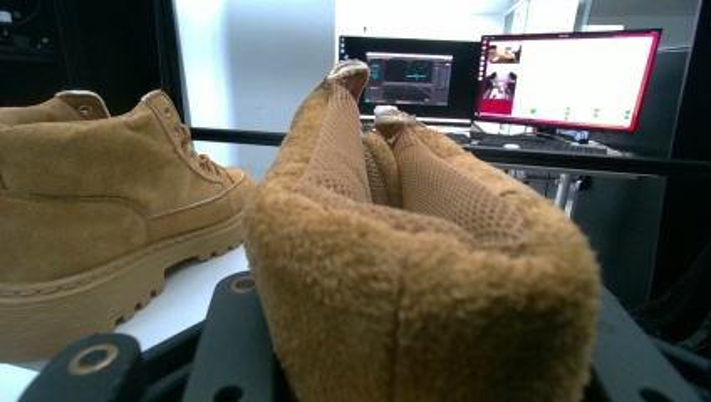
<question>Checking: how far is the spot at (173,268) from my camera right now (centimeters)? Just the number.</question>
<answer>32.2</answer>
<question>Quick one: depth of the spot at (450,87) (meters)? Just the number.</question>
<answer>1.591</answer>
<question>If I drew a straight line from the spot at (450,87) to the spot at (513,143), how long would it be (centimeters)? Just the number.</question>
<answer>38.3</answer>
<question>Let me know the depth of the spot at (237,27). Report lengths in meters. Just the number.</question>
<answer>1.542</answer>
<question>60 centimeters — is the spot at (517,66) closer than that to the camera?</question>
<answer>no</answer>
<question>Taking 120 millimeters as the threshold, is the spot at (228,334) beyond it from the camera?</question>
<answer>no</answer>
